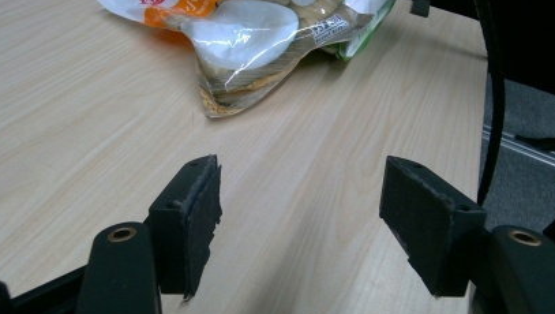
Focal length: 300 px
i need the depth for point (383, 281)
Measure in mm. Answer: 153 millimetres
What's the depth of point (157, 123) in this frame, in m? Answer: 0.206 metres
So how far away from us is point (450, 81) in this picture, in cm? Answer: 27.2 centimetres
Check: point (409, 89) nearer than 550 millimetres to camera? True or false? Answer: true
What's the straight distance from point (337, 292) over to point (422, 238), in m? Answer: 0.082 metres
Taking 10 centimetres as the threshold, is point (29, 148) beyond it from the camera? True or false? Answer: true
